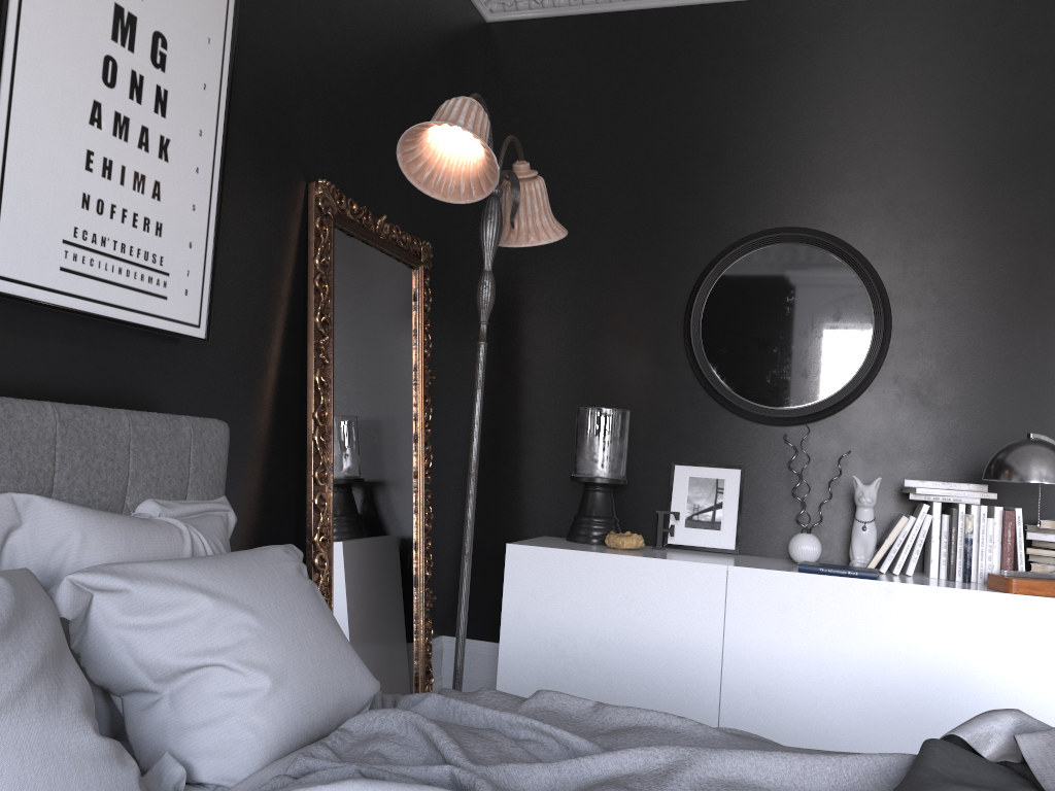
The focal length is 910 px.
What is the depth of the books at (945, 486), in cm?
378.4
